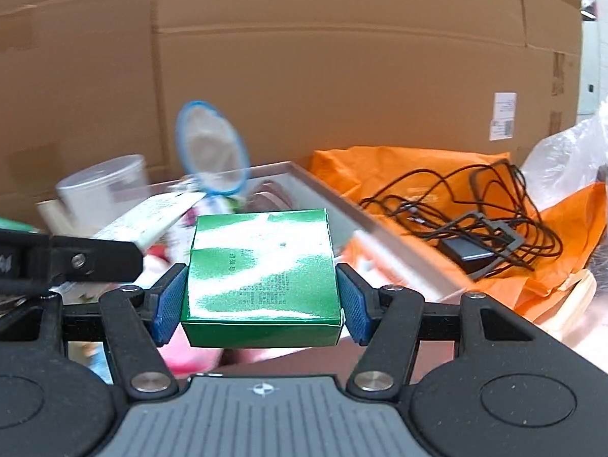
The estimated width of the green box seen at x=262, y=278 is 51mm.
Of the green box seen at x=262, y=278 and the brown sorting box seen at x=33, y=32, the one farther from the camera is the brown sorting box.
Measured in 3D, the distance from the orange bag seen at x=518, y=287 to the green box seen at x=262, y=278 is 327mm.
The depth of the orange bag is 311mm.
